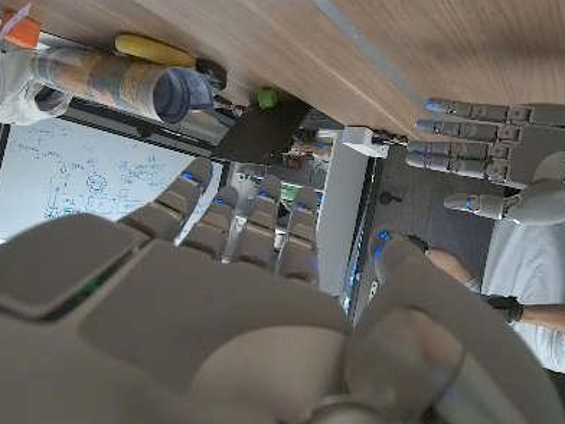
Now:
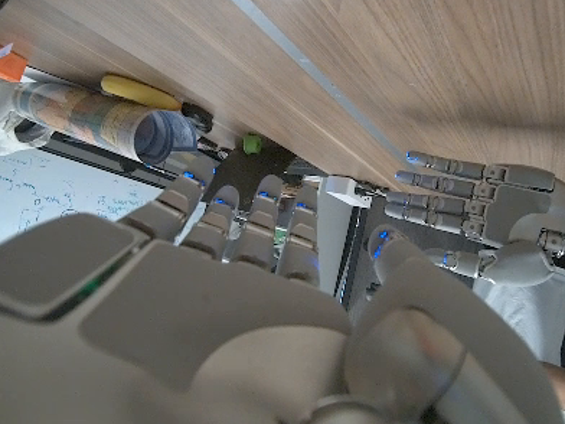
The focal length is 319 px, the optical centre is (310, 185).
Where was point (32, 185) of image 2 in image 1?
[57, 153]
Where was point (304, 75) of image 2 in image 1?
[321, 16]
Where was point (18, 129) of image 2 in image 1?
[38, 97]
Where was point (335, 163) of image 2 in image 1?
[351, 112]
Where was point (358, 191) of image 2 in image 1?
[375, 140]
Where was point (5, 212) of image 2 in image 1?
[35, 180]
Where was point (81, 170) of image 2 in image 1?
[101, 137]
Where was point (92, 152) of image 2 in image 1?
[110, 118]
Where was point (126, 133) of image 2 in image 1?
[144, 93]
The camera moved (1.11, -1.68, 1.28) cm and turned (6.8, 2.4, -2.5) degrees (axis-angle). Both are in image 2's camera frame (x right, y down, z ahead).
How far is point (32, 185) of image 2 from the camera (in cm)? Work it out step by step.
Match in image 1: (57, 153)
Lens distortion: small
With the camera's turn undone = (57, 153) rotated by (-6.8, -2.4, 2.5) degrees = (37, 179)
Parallax in y = 179 - 185 = -6 px, too small to triangulate
Depth by eye ~ 150.7 cm
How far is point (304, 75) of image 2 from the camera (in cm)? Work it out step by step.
Match in image 1: (321, 16)
Lens distortion: small, but non-square pixels can throw off triangulation
Depth by eye ~ 39.1 cm
